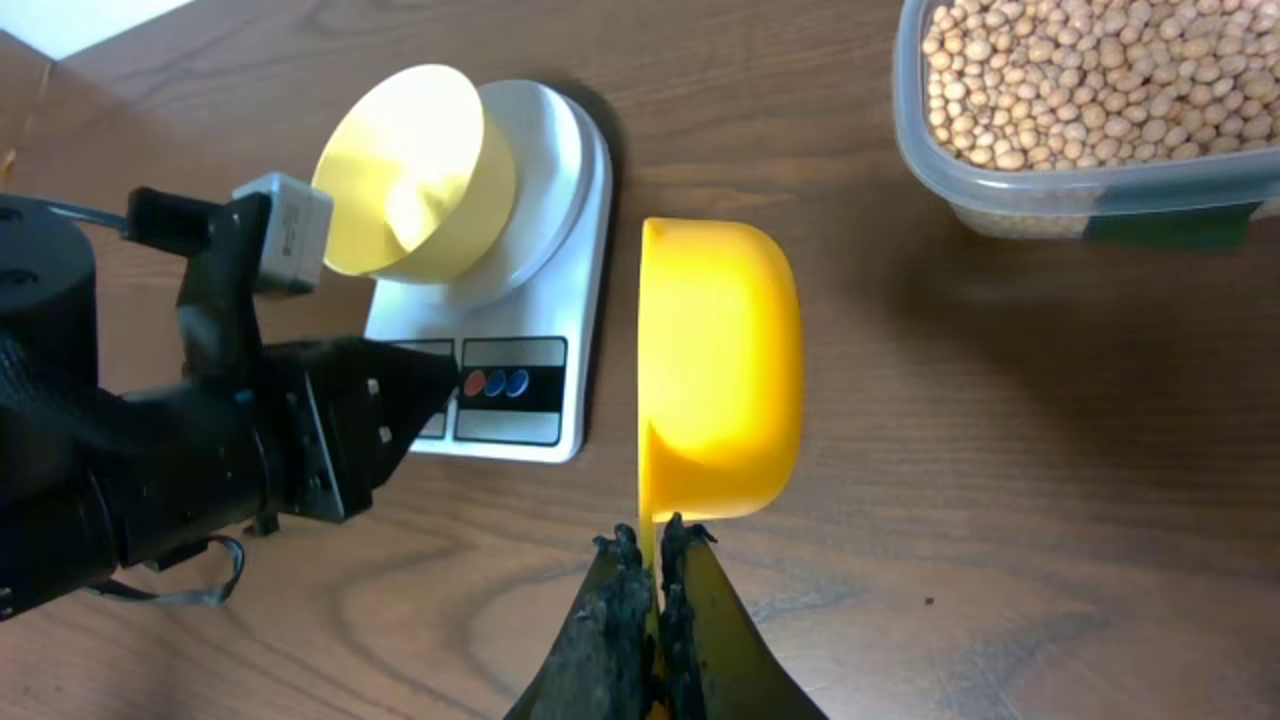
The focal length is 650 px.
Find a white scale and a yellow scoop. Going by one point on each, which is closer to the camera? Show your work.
White scale: pixel (509, 317), depth ~ 34.7 cm
Yellow scoop: pixel (723, 353), depth ~ 9.8 cm
Comparison: 9.8 < 34.7
Closer to the camera: yellow scoop
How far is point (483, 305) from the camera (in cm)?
35.4
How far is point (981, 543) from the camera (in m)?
0.24
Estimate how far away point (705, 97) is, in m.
0.36
